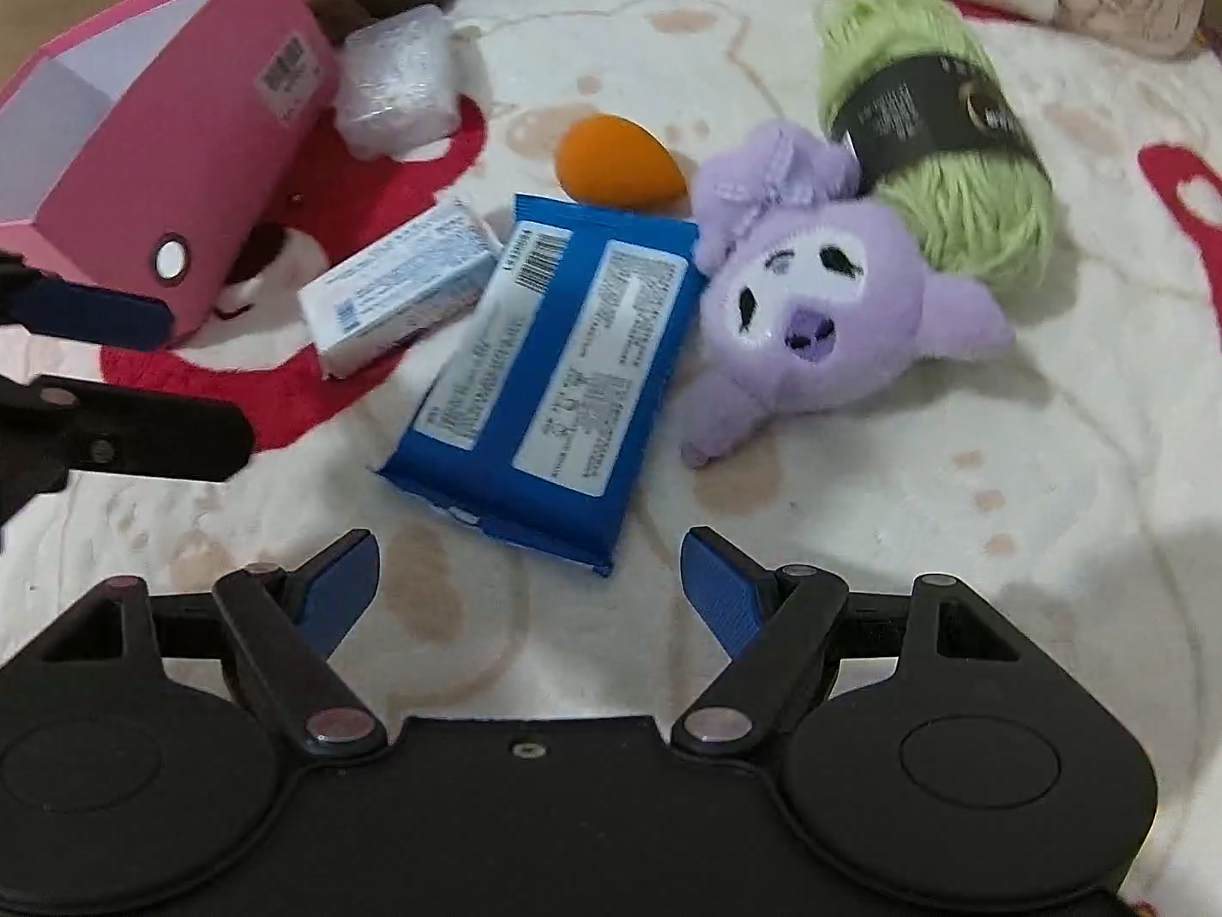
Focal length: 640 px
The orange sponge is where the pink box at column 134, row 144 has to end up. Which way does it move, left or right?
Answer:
right
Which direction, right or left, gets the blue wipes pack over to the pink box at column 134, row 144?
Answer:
left
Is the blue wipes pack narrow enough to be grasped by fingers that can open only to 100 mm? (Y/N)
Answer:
Y
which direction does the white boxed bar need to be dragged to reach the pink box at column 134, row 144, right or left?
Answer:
left
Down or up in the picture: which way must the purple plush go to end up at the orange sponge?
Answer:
up
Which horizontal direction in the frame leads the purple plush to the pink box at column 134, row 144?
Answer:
left
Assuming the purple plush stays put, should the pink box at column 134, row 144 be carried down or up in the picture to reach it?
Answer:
down
